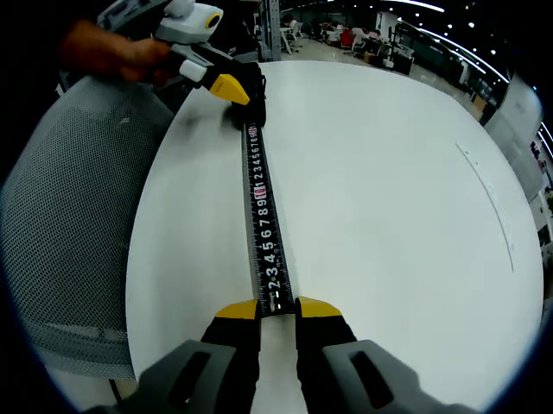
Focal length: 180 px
Question: I want to know how far point x=290, y=299 is from the camera. Measure in millimeters. Just the number.
Answer: 113

Question: Hey, which is nearer the camera, point x=243, y=99 or point x=399, y=332?
Answer: point x=399, y=332

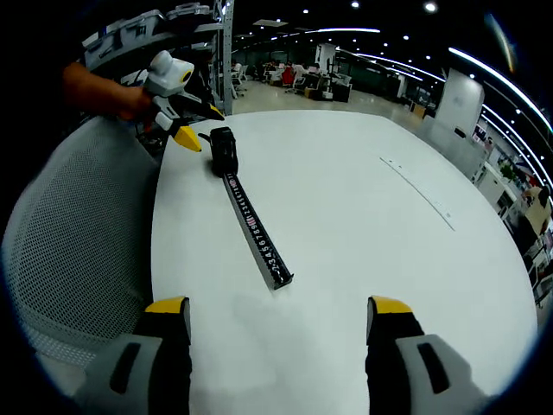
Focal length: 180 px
Question: I want to know how far point x=352, y=361 is from the camera. Measure in millimeters. Just the number.
Answer: 143

Question: Hey, which is nearer the camera, point x=393, y=82 or point x=273, y=286?
Answer: point x=273, y=286

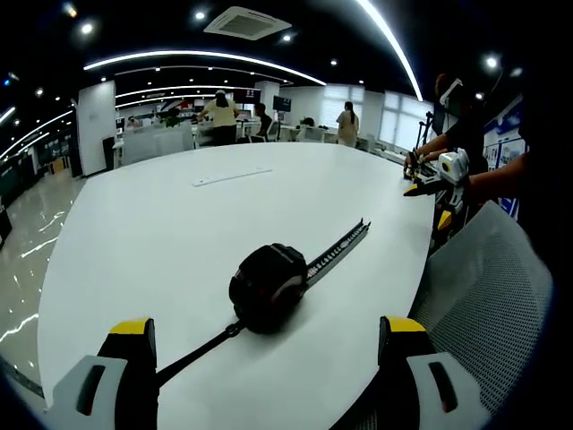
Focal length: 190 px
Question: I want to know how far point x=302, y=74 is from the camera. Measure in millimeters. Just the number.
Answer: 4628

Question: Hey, which is nearer the camera, point x=199, y=296 or point x=307, y=210?
Answer: point x=199, y=296

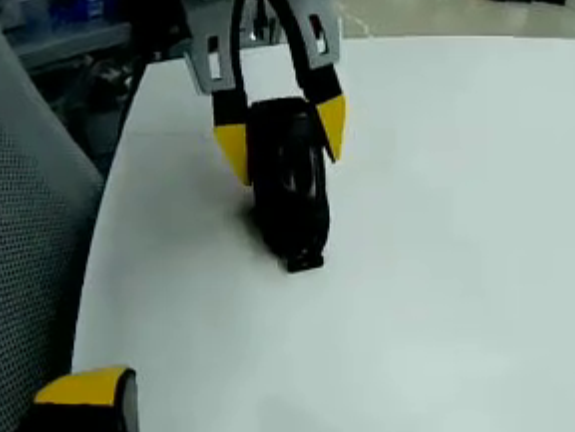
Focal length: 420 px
Question: I want to know how far point x=274, y=1 is from the camera. Measure in millimeters. Just the number.
Answer: 241

Question: Hey, which is nearer the camera, point x=148, y=171 or point x=314, y=3?
Answer: point x=314, y=3

